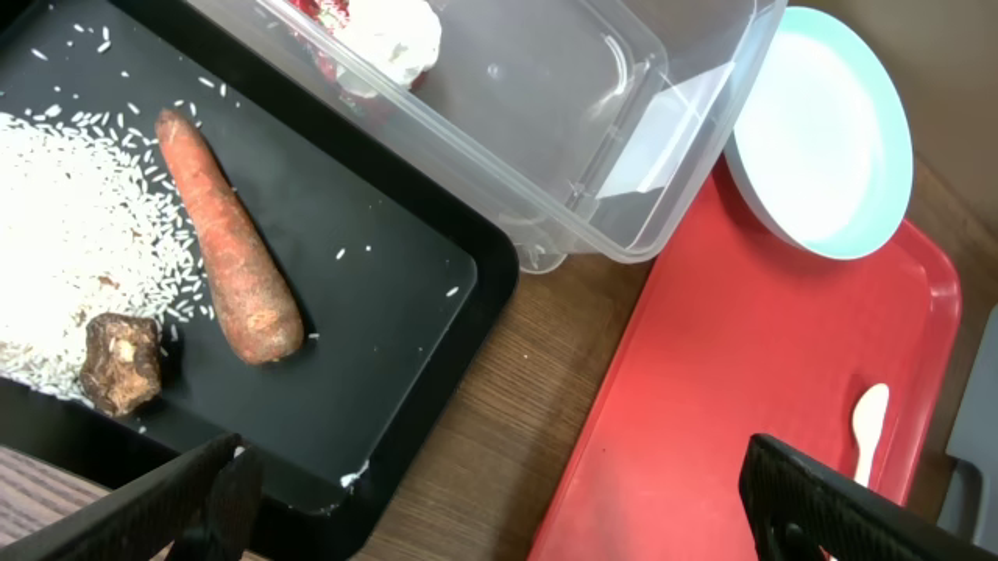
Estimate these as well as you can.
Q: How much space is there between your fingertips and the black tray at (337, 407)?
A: 7.8 in from the fingertips.
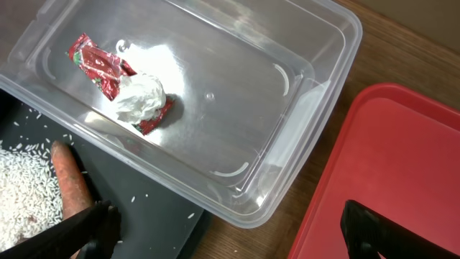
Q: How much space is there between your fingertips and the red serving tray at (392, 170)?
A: 10.1 in from the fingertips.
